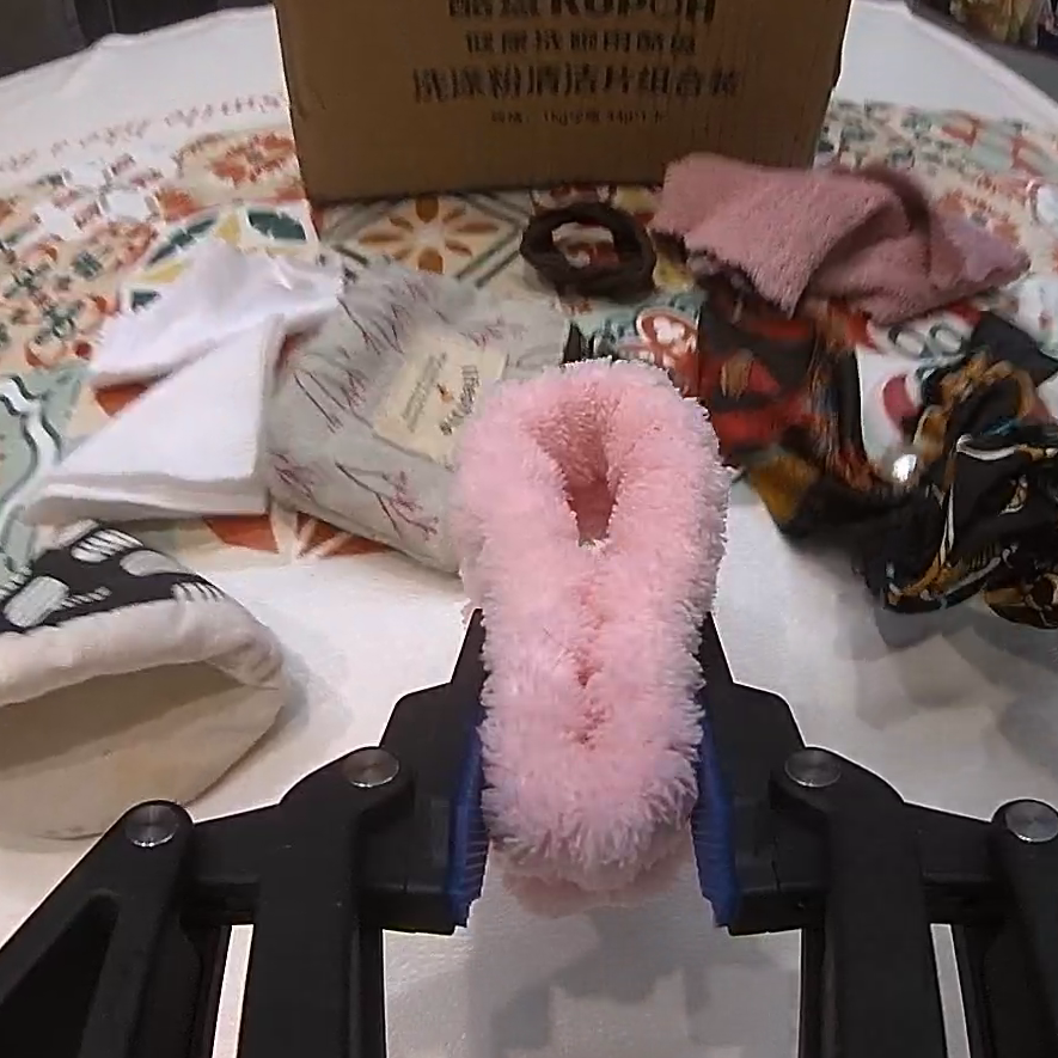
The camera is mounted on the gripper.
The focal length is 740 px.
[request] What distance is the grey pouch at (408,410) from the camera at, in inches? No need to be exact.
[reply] 8 in
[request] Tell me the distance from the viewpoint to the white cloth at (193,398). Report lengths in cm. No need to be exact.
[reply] 20 cm
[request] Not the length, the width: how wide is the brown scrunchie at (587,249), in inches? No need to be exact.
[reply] 2 in
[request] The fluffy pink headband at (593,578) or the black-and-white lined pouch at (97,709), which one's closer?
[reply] The fluffy pink headband
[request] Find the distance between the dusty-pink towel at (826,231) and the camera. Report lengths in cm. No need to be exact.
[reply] 25 cm
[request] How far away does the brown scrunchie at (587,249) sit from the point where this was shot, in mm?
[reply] 284 mm
